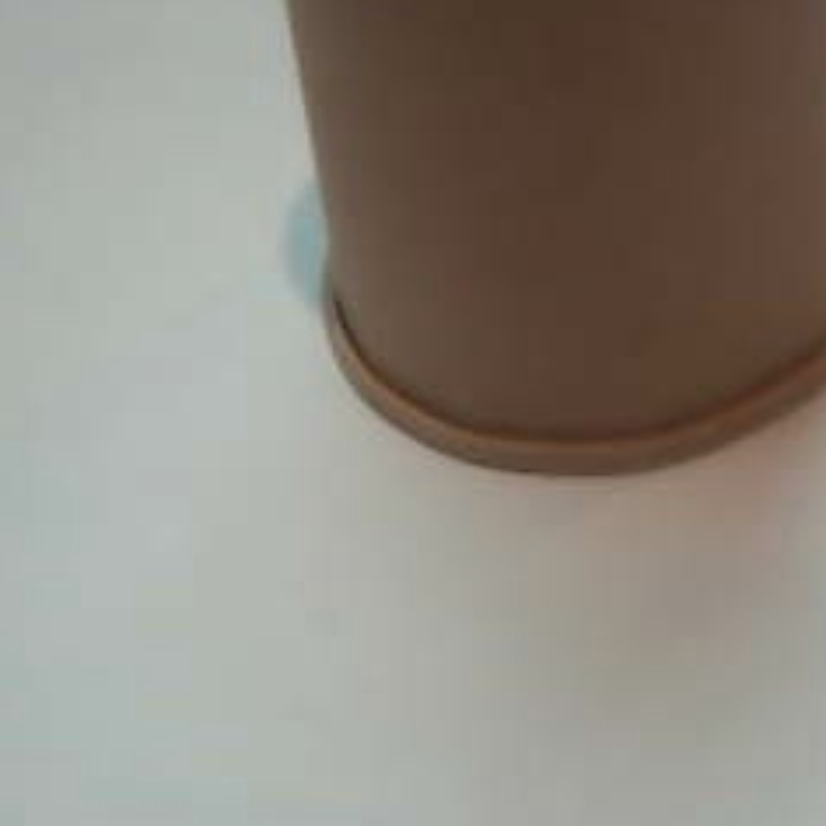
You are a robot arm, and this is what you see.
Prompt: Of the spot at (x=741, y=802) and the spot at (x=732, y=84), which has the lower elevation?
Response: The spot at (x=741, y=802).

